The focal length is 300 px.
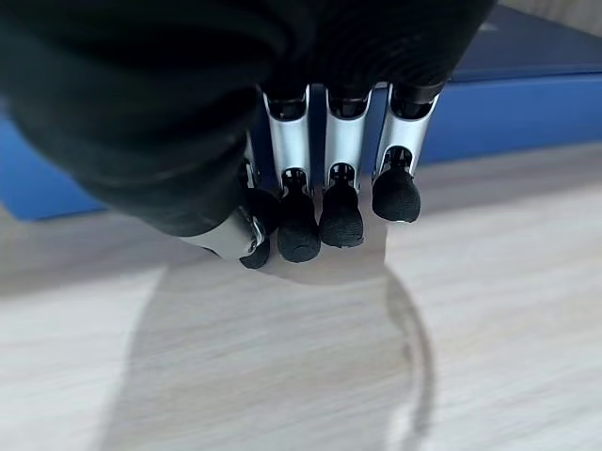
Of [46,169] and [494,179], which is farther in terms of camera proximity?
[494,179]

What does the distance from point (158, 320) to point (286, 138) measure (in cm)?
9.9

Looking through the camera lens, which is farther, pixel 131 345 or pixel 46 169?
pixel 46 169

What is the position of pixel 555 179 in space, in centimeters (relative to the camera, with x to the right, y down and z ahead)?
(16.9, -3.8, 18.6)

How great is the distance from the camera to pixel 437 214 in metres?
0.171

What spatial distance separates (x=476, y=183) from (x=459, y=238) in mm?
47

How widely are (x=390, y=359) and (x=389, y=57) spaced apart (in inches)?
4.21

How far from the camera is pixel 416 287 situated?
0.145 m

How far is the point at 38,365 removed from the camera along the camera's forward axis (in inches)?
4.82

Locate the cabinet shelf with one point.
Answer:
(375, 357)

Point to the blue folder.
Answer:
(528, 104)

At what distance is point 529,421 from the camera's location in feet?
0.341

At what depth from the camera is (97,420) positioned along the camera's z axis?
0.353ft

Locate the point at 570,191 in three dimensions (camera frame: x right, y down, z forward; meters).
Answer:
(0.173, -0.030, 0.180)

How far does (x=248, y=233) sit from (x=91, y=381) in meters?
0.089

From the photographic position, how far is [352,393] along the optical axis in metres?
0.112

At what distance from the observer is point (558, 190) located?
18.1 centimetres

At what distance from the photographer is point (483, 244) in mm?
160

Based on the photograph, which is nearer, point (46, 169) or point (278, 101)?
point (278, 101)
